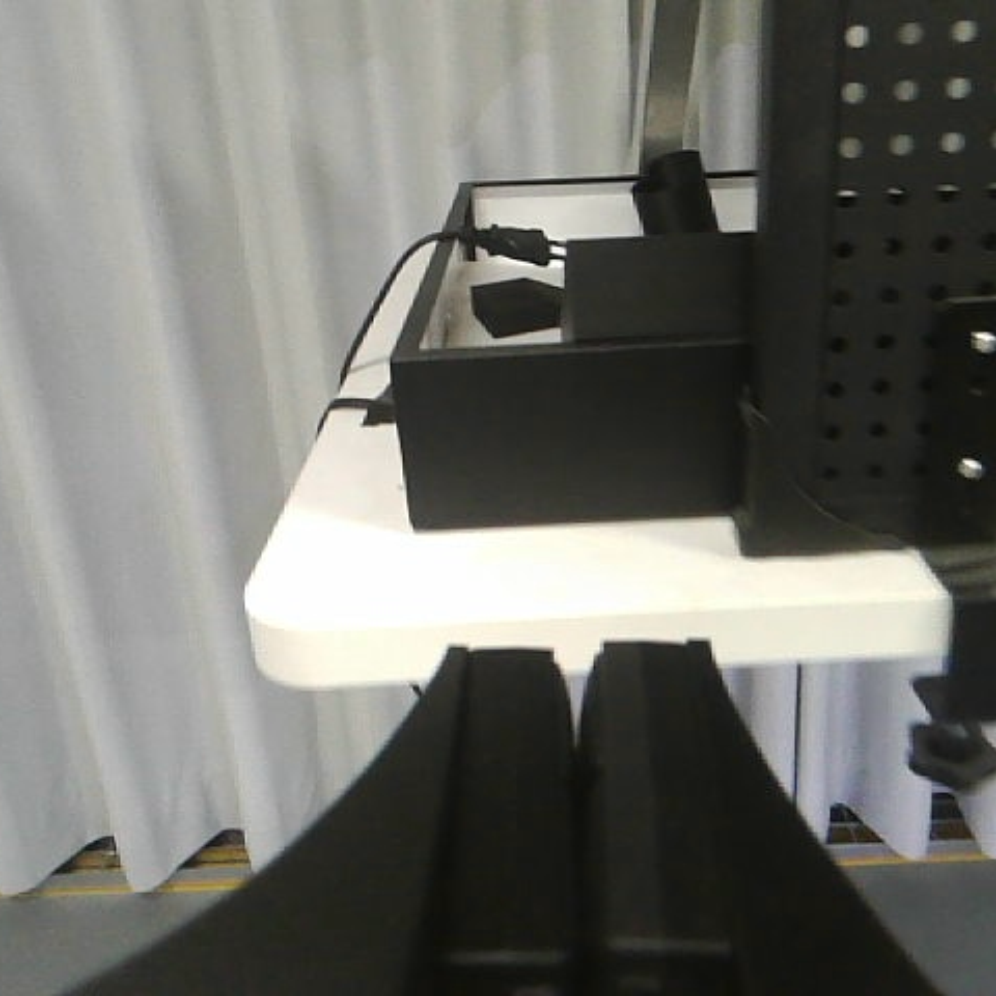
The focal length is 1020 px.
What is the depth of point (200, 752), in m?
1.326
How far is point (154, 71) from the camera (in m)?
0.983
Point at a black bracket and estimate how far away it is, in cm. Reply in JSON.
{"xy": [980, 337], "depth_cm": 33.7}
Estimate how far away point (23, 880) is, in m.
1.314
